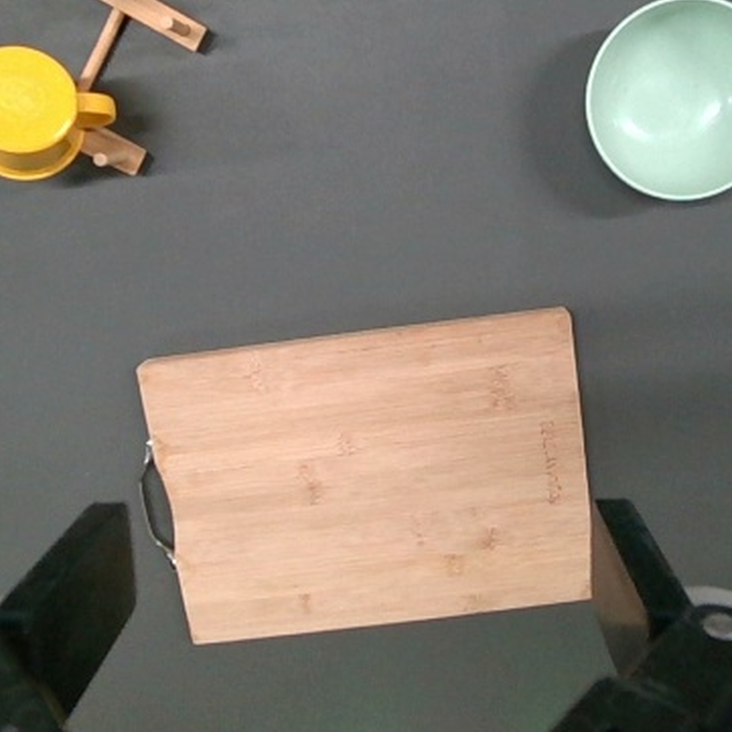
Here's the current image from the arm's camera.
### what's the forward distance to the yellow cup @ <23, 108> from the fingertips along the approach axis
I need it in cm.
32.1

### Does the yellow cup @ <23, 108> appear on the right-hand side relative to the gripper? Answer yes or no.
no

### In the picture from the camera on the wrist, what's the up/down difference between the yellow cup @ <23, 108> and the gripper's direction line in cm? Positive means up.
+12.3

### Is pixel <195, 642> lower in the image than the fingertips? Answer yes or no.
yes

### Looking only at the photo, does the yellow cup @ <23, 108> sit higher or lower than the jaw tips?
higher

